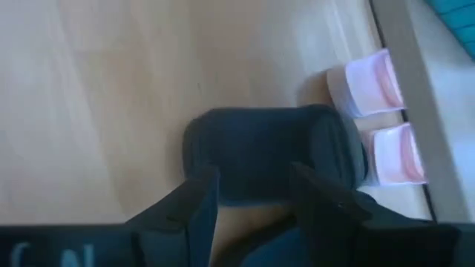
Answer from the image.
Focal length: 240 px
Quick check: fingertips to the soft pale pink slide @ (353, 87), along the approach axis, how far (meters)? 0.209m.
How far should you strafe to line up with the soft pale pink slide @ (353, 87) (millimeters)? 139mm to the right.
